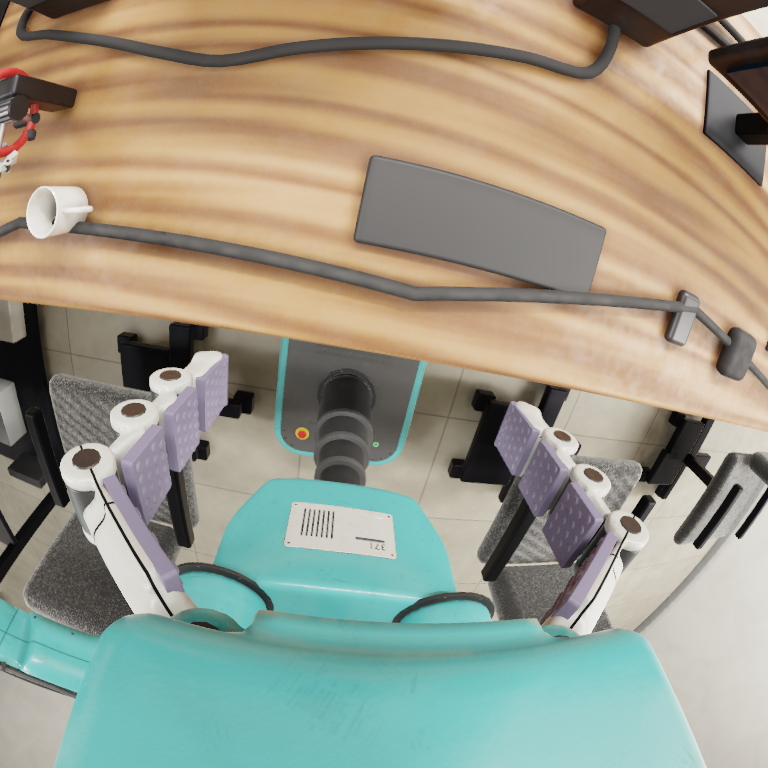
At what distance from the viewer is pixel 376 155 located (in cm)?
47.8

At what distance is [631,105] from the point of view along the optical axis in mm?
438

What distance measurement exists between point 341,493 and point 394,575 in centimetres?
19.2

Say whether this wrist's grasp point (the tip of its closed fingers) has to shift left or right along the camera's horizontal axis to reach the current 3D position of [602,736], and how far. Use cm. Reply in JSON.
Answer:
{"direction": "right", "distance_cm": 3.2}

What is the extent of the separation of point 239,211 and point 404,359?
76.0 cm

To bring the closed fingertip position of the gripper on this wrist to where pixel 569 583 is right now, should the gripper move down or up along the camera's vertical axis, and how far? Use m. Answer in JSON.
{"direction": "down", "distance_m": 0.047}

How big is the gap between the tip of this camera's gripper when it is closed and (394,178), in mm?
461

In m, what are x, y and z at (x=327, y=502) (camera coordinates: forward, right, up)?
(0.625, -0.099, -0.207)

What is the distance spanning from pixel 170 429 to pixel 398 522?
0.582m

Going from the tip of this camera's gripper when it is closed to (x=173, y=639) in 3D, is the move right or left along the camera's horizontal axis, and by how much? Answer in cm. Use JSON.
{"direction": "left", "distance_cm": 1.8}

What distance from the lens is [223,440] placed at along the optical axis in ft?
5.137

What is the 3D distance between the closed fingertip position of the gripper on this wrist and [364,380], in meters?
1.057

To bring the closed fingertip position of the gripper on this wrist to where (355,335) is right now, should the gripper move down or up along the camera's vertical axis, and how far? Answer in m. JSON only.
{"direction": "up", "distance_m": 0.088}

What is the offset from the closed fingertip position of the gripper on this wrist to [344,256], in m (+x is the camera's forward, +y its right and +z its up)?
(0.407, -0.056, 0.206)

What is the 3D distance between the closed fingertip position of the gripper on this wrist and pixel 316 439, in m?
0.890

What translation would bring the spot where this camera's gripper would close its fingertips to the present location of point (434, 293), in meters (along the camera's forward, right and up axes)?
(0.408, 0.083, 0.146)

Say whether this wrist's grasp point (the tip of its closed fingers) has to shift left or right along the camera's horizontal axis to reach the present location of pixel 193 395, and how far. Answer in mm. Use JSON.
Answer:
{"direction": "left", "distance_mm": 54}

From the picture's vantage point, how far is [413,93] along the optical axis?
0.446 metres

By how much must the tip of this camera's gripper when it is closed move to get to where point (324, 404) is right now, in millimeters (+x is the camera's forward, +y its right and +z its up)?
(909, -165, -51)

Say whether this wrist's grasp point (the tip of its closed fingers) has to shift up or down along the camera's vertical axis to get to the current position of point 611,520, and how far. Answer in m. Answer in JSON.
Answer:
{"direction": "down", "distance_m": 0.031}
